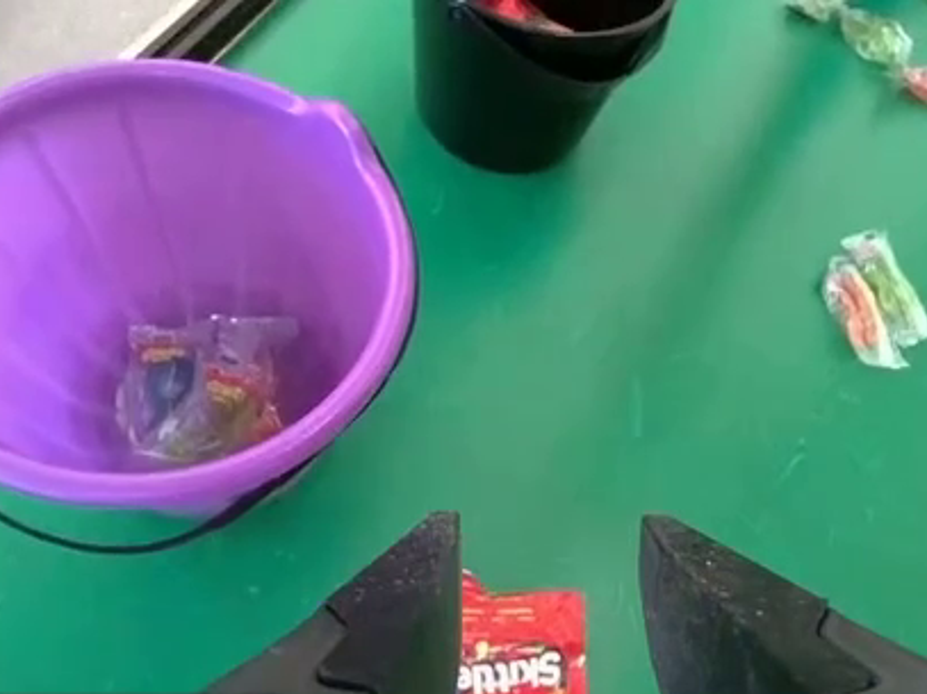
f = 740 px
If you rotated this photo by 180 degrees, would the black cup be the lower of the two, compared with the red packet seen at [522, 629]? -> yes
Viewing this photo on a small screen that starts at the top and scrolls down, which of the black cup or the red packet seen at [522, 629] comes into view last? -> the red packet
